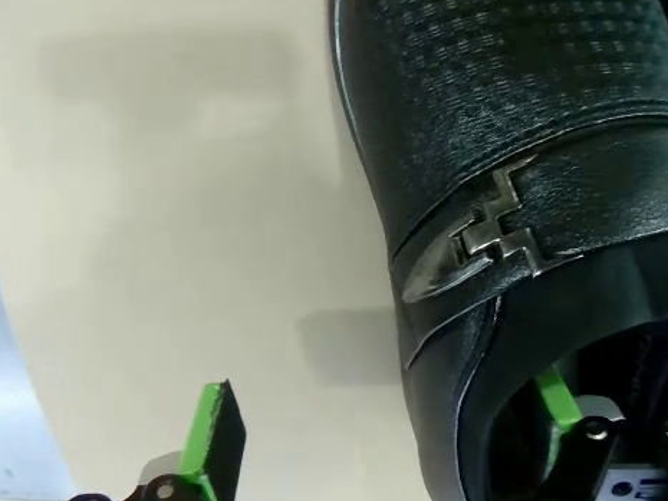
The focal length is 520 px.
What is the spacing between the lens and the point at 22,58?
13.6cm

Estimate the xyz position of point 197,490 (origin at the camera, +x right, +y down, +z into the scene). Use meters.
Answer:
(-0.028, 0.050, 0.098)

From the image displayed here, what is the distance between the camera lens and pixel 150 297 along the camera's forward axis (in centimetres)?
17.3

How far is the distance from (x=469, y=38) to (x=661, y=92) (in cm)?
4.6

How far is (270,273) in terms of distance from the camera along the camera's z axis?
0.177 m

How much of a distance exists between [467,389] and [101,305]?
12.7 cm

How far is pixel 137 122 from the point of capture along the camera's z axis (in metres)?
0.151

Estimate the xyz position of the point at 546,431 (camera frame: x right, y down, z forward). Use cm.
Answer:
(4.8, 4.0, 10.6)

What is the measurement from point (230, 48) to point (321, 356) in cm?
11.4

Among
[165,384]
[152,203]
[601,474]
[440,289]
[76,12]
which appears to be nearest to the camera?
[601,474]

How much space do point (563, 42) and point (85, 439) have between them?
0.217 meters

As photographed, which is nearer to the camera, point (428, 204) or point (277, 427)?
point (428, 204)

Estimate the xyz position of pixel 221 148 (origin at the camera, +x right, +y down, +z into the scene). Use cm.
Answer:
(-3.5, -3.2, 15.9)

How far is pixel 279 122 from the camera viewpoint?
0.159 metres

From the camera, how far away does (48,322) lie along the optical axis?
0.170 m

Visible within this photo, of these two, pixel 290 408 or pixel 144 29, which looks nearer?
pixel 144 29

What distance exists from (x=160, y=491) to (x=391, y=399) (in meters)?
0.127

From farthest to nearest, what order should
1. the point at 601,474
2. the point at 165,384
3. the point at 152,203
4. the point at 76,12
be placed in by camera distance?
the point at 165,384 → the point at 152,203 → the point at 76,12 → the point at 601,474

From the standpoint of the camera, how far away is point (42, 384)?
0.178 meters

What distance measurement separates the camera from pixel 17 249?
15.8 centimetres

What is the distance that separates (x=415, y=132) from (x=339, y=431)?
0.135m

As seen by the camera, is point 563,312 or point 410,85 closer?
point 563,312

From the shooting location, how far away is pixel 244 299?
0.586 ft
